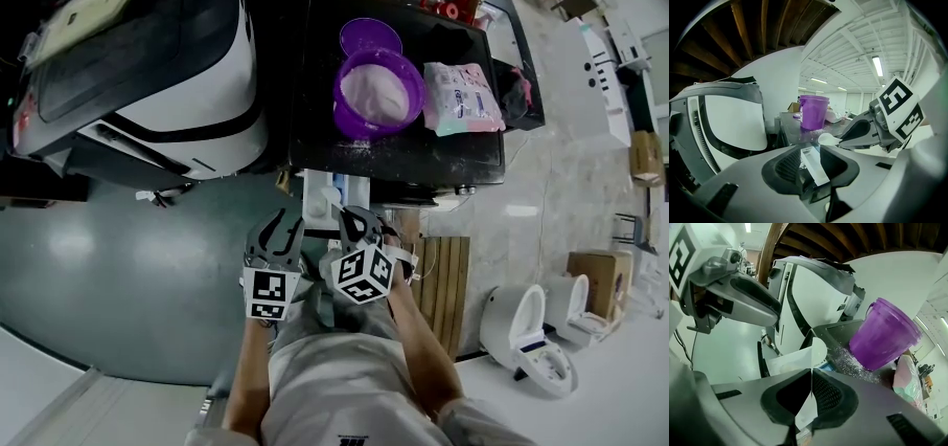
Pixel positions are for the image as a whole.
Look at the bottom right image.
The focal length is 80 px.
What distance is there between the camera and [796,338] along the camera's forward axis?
58.6cm

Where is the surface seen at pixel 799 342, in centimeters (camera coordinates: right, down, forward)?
(-6.9, 6.3, 59.4)

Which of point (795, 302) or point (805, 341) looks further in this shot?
point (795, 302)

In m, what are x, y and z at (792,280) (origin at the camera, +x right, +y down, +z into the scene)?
(-0.104, -0.332, 0.422)

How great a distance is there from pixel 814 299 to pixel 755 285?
0.347 m

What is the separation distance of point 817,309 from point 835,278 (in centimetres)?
19.7

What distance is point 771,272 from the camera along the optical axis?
0.493m

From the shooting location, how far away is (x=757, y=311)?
0.088 m

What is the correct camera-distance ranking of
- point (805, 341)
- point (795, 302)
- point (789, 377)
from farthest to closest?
point (795, 302) → point (805, 341) → point (789, 377)

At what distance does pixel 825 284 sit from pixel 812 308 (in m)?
0.151

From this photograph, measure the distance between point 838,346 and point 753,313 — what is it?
21.5 centimetres

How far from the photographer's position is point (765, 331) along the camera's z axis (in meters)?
1.102

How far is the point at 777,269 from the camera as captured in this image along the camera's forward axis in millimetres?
453

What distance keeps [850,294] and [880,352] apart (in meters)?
0.556

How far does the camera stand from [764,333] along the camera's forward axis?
1.096 m

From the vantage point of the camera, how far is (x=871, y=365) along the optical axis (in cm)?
18.0

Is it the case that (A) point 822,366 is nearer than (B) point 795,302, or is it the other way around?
(A) point 822,366

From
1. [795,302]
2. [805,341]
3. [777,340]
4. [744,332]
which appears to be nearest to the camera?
[805,341]

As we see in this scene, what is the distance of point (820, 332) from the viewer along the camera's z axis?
9.40 inches

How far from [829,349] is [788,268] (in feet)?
1.761

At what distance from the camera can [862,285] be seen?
109.1 centimetres

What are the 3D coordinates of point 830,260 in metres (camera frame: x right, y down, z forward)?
(0.138, -0.485, 0.387)
